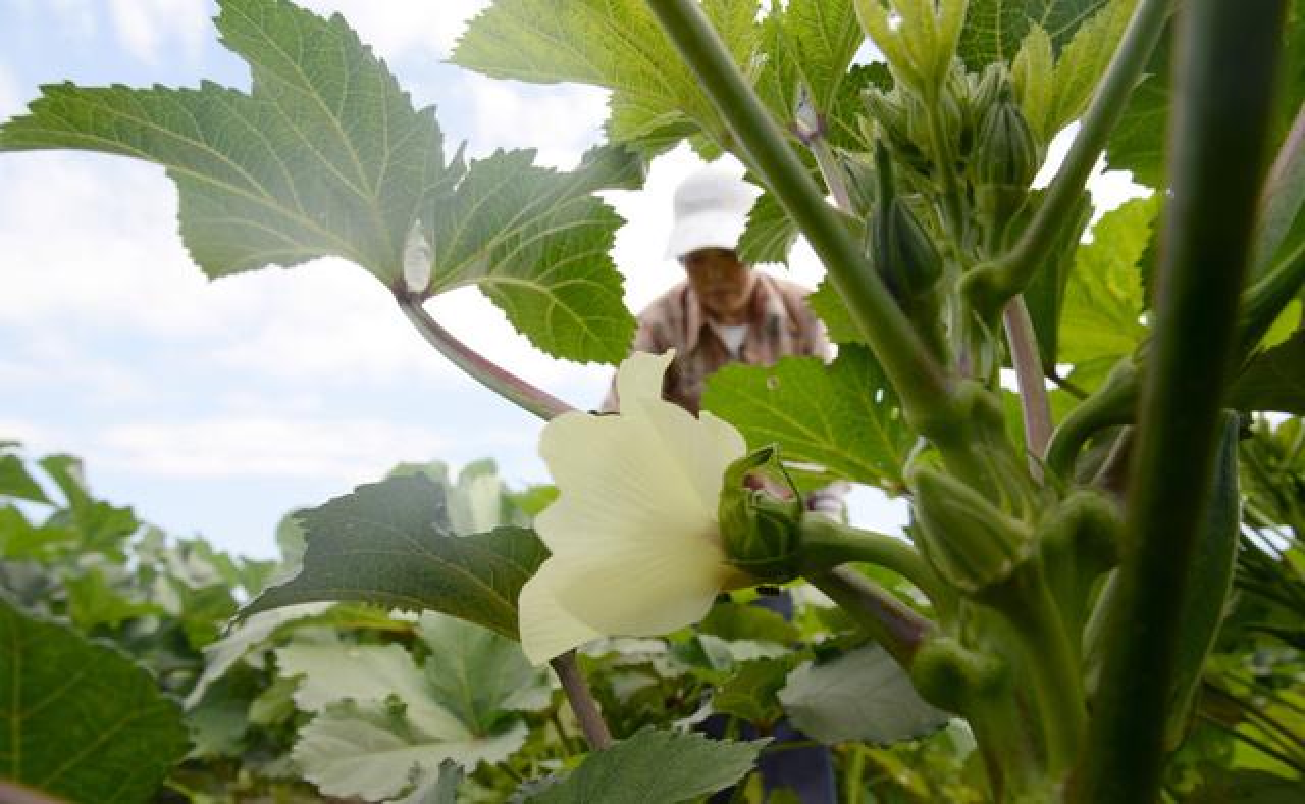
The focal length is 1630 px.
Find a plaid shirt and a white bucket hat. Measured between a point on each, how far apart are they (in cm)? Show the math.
Plaid shirt: pixel (710, 352), depth ≈ 379.8 cm
White bucket hat: pixel (710, 211), depth ≈ 389.7 cm
Gap across the image ≈ 33.9 cm
Depth gap = 389.7 − 379.8 = 9.9 cm
Straight-line distance = √(gap across the image² + depth gap²) = √(33.9² + 9.9²) = 35.3 cm
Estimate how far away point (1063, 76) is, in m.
0.746
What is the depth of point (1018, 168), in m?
0.716
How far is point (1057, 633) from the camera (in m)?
0.632
